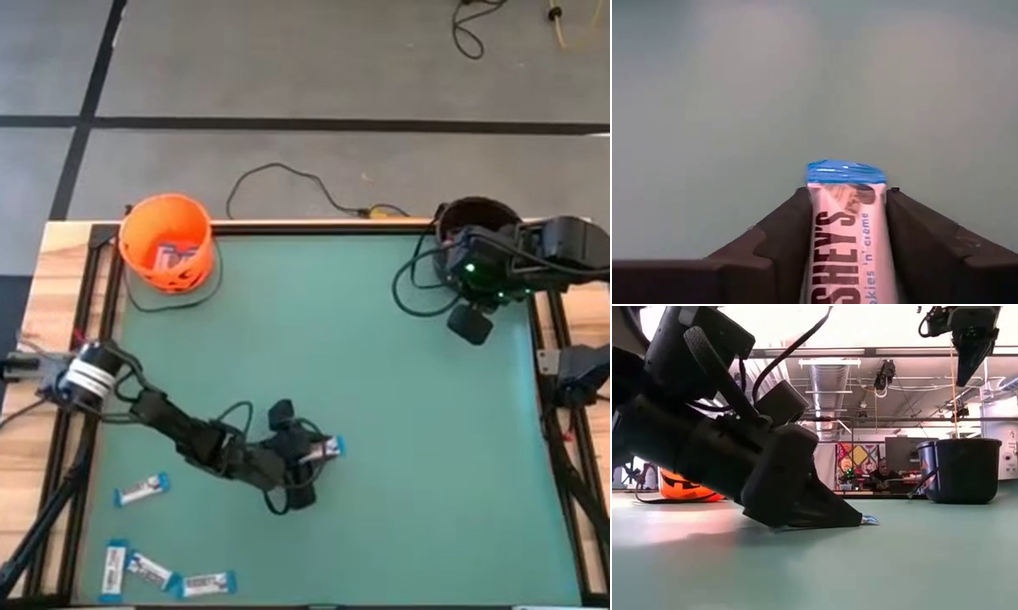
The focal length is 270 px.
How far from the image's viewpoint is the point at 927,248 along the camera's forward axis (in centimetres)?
6.9

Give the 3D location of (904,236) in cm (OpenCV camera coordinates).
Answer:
(2.8, 2.7, 8.4)

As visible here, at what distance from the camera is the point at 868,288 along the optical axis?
0.09 metres

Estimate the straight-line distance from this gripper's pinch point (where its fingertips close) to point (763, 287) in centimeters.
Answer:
6.2

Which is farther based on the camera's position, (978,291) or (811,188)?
(811,188)

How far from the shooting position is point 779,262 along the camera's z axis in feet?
0.20

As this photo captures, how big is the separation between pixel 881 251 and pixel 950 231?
29mm

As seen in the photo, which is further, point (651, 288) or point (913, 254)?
point (913, 254)

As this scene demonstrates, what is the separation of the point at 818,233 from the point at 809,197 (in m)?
0.01

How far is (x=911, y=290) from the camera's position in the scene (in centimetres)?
8.0

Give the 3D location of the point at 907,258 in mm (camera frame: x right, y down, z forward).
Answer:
(28, 32, 82)

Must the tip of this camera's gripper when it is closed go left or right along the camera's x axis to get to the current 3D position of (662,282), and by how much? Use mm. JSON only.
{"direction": "left", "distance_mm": 34}

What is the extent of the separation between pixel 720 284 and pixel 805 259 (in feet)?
0.20

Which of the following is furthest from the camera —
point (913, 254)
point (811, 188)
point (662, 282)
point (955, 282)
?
point (811, 188)

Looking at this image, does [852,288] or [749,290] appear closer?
[749,290]

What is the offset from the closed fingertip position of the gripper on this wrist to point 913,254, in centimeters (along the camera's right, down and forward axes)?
(1.5, 1.0, -3.1)

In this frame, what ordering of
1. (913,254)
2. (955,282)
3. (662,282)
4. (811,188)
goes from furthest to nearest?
(811,188) > (913,254) > (955,282) > (662,282)

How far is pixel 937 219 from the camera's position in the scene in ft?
0.25

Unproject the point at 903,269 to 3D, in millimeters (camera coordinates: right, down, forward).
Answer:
(28, 38, 86)

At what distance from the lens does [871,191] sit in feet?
0.33

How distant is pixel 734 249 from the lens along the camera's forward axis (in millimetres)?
62

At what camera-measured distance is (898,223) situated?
8.8cm

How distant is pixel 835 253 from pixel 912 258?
0.03 metres

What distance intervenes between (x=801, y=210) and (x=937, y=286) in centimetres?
4.3

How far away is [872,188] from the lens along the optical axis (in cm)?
10.2

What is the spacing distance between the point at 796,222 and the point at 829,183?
27 mm
